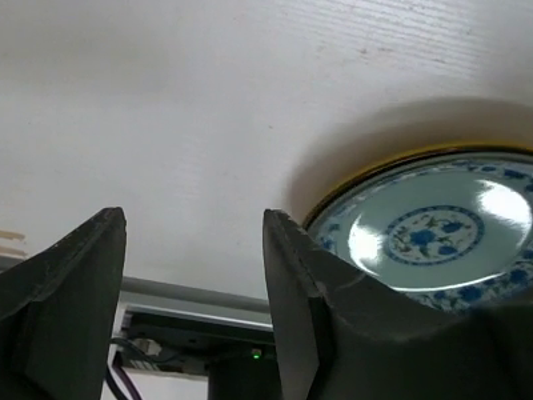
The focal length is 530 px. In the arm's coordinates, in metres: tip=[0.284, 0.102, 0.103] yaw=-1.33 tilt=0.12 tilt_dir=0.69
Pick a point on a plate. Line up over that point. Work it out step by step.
Plate: pixel (463, 231)
Going straight down, the gripper lands at: (202, 45)
Gap right in the image ≈ 0.138 m
Gap up in the image ≈ -0.110 m
Image right, in the arm's axes = (cos(yaw), sin(yaw)) = (cos(-1.33), sin(-1.33)) = (0.238, -0.971)
Image up, in the arm's axes = (-sin(yaw), cos(yaw)) = (0.971, 0.238)
Move = gap right × image right + gap up × image up = 0.138 × (0.238, -0.971) + (-0.110) × (0.971, 0.238) = (-0.074, -0.160) m
Target = tip + move = (0.284, 0.102) + (-0.074, -0.160) = (0.210, -0.058) m
Distance to move = √((-0.074)² + (-0.160)²) = 0.176 m
Lined up before the move (within 0.02 m)? 0.176 ≥ 0.02, so no
